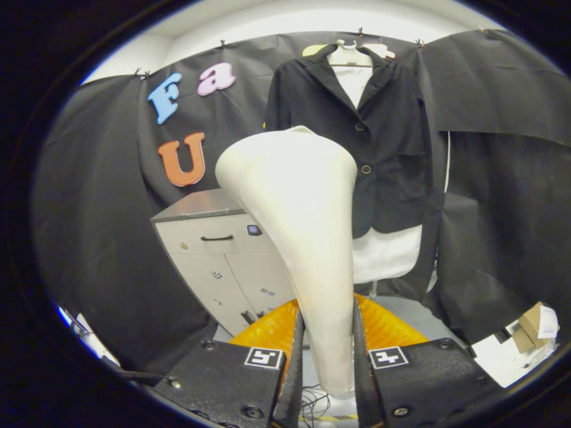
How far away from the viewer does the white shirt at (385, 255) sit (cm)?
50.0 centimetres
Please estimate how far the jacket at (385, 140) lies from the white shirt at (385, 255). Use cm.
36.4 centimetres
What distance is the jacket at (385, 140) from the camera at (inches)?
17.0 inches
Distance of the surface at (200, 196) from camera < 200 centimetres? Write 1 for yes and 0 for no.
1
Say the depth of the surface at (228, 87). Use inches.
30.0 inches
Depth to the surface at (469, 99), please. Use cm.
43.0 centimetres
